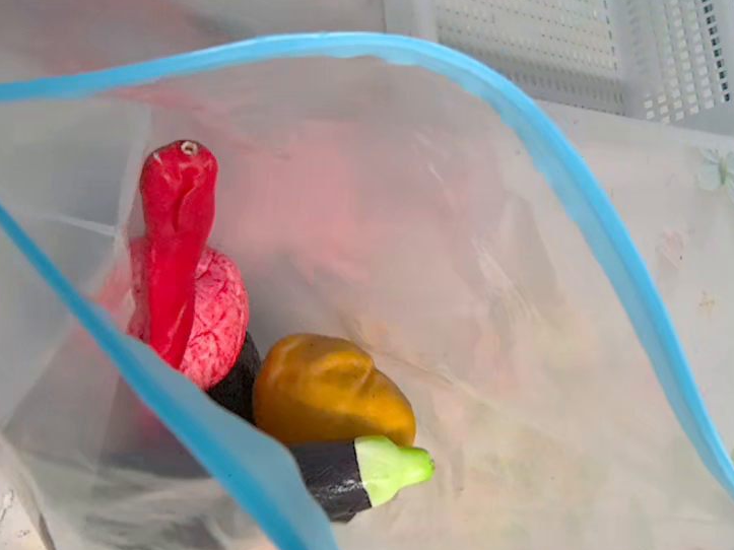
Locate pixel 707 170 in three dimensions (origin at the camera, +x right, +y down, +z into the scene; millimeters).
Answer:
(367, -103, 691)

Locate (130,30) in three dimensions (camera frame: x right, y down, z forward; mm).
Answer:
(-145, -143, 438)

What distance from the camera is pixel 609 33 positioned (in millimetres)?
648

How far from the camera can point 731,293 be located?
2.201 feet

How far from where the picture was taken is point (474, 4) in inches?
22.49

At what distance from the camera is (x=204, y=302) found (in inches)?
12.58

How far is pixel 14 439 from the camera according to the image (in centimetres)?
36.2

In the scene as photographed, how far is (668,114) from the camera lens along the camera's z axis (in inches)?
24.11

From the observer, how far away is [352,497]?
311mm

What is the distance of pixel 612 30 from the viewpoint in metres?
0.651

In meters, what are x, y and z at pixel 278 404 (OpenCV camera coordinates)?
(-0.039, 0.056, 0.334)

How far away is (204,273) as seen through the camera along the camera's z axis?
0.315 meters
